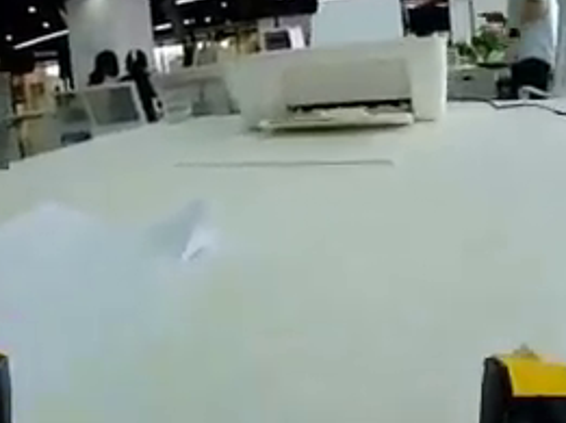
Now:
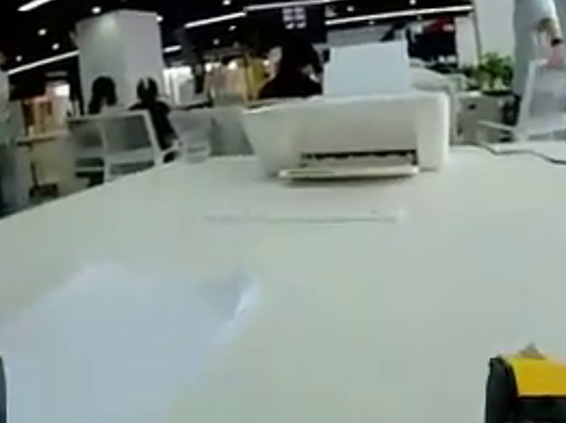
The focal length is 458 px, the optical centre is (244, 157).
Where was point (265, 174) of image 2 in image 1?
[249, 127]
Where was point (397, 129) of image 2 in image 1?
[391, 77]
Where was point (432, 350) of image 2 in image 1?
[447, 294]
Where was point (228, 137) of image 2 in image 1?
[215, 105]
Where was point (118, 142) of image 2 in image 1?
[104, 115]
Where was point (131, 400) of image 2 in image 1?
[34, 355]
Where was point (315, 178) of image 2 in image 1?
[301, 128]
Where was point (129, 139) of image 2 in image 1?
[115, 112]
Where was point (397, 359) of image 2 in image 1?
[400, 306]
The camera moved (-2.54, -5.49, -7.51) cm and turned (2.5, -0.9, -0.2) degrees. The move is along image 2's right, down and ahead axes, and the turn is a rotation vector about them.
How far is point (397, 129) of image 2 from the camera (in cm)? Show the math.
In image 1: (391, 77)
Lens distortion: too large to triangulate
Depth ≈ 85.9 cm
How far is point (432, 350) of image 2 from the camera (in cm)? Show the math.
In image 1: (447, 294)
Lens distortion: too large to triangulate
Depth ≈ 27.6 cm
